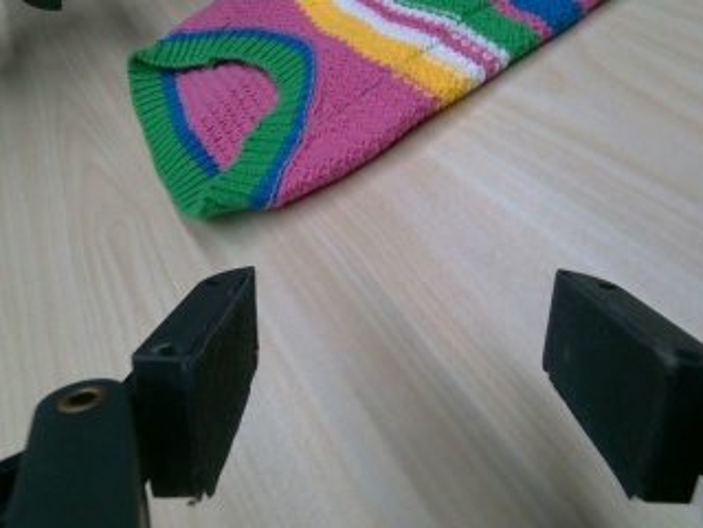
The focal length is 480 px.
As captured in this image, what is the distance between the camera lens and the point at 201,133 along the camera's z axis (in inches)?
8.45

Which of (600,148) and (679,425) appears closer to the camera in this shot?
(679,425)

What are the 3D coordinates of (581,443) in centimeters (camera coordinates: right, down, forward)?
(5.4, 4.2, 11.2)

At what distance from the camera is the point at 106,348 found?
0.575ft

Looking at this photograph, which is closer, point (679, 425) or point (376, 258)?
point (679, 425)

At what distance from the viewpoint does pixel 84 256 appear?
206 mm

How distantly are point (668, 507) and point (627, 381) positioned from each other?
0.108ft

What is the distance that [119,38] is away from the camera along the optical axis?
0.980 ft

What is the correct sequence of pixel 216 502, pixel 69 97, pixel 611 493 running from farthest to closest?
pixel 69 97 → pixel 216 502 → pixel 611 493

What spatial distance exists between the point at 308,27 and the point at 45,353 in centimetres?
17.9

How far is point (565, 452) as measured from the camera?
0.367 ft

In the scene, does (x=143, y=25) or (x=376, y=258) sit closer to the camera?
(x=376, y=258)

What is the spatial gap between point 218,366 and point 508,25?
0.548 ft

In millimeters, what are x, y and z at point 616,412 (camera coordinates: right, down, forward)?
(41, 23, 73)

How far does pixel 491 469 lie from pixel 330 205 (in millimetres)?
101

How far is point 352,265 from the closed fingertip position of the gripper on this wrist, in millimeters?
47

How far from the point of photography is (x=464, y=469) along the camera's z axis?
0.385 ft

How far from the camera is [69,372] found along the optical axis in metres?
0.18

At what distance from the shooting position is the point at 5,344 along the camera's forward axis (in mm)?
194

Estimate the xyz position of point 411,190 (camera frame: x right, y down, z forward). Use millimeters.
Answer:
(21, -25, 165)

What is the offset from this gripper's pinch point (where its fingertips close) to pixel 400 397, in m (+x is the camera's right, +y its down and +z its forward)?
(0.004, 0.030, 0.019)

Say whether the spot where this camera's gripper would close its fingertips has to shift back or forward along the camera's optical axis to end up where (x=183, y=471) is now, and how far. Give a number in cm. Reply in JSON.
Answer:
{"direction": "back", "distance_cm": 4.4}

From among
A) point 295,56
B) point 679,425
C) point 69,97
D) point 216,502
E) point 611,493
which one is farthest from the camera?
point 69,97

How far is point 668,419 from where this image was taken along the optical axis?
6.3 cm

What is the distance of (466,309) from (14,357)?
0.579 ft

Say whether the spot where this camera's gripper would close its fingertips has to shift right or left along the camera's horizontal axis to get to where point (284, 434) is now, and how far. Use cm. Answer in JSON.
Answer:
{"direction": "left", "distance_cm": 2.9}

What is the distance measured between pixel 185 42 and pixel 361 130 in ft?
0.44
